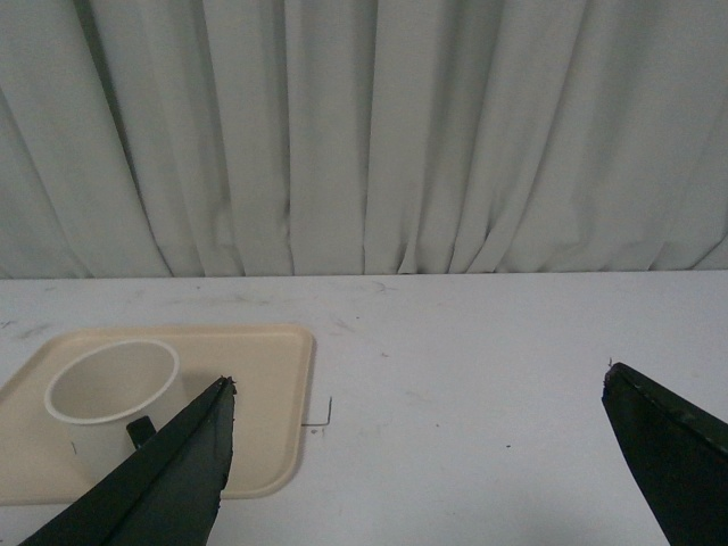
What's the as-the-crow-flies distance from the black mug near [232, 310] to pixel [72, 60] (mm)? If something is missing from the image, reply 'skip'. skip
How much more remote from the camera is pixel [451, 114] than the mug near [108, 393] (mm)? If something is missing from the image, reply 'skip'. 132 mm
